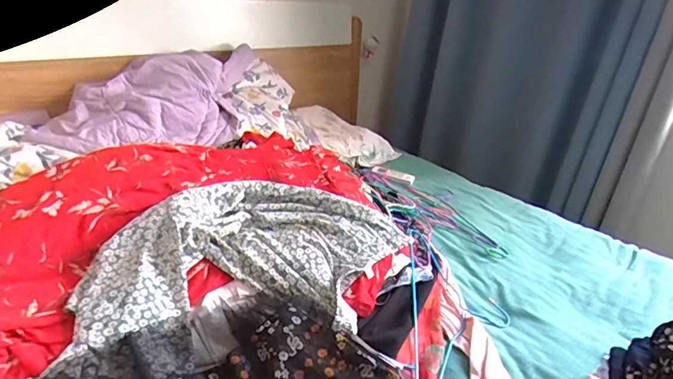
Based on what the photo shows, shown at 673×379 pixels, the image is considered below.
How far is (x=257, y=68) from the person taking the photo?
1.361m

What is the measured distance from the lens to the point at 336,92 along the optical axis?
1.814 meters

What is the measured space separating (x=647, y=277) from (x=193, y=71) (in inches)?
47.44

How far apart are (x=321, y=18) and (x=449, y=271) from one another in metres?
1.092

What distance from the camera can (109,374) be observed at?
612 millimetres

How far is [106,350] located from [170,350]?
3.31 inches

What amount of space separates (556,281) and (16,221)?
3.535 ft

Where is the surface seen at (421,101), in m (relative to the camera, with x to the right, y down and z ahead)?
(0.396, -0.410, 2.091)

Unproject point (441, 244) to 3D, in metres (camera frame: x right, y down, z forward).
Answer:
(0.250, 0.132, 1.077)

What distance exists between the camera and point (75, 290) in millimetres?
717

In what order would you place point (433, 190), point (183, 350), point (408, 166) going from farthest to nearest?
1. point (408, 166)
2. point (433, 190)
3. point (183, 350)

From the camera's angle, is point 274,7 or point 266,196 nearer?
point 266,196

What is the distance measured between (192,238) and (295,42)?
3.823 ft

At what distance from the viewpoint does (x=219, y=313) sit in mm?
720

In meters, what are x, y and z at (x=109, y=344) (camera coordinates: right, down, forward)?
(-0.319, 0.217, 0.634)

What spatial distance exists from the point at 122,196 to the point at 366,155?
2.625ft

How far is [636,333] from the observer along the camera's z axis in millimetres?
886

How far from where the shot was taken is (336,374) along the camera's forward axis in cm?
67.2

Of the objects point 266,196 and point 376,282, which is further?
point 266,196

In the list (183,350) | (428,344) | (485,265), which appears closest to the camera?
(183,350)

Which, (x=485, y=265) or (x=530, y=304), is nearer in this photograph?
(x=530, y=304)

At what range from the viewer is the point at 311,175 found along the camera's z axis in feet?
3.566

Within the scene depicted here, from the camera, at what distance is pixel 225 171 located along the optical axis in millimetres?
1030
